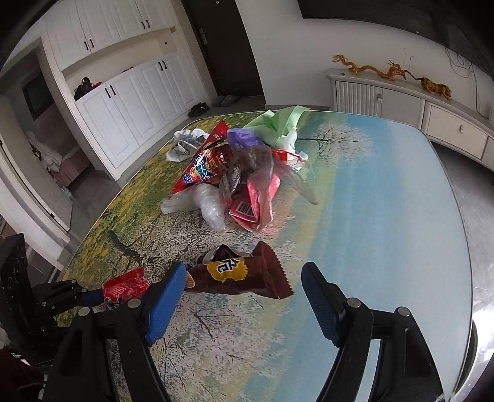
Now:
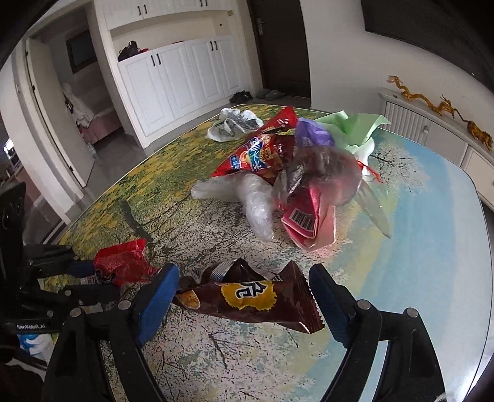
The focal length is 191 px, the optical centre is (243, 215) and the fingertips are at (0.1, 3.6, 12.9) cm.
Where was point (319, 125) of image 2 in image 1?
[246, 130]
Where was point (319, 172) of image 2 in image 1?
[251, 168]
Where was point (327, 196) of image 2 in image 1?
[261, 186]
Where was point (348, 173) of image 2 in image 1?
[270, 163]
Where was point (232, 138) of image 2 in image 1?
[188, 156]
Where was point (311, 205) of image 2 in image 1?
[250, 195]
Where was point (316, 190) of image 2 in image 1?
[253, 183]
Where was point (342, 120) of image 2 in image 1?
[269, 118]
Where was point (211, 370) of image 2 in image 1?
[201, 342]
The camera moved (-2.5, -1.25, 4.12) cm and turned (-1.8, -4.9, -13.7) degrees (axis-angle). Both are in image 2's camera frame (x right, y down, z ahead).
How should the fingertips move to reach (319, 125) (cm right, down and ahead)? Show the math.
In image 1: (246, 130)
Lens distortion: too large to triangulate
Depth: about 14.1 cm
Right of the camera: about 6.5 cm
Down from the camera: about -7.7 cm
Offset = (right, down, depth) - fingertips = (6.5, -7.7, 14.1) - (0.1, 3.6, 12.9) = (6.4, -11.3, 1.2) cm
Between the fingers? no
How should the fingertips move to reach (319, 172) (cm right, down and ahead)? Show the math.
In image 1: (251, 168)
Lens distortion: too large to triangulate
Depth: about 13.8 cm
Right of the camera: about 5.9 cm
Down from the camera: about -3.4 cm
Offset = (right, down, depth) - fingertips = (5.9, -3.4, 13.8) - (0.1, 3.6, 12.9) = (5.8, -7.0, 0.9) cm
Between the fingers? no
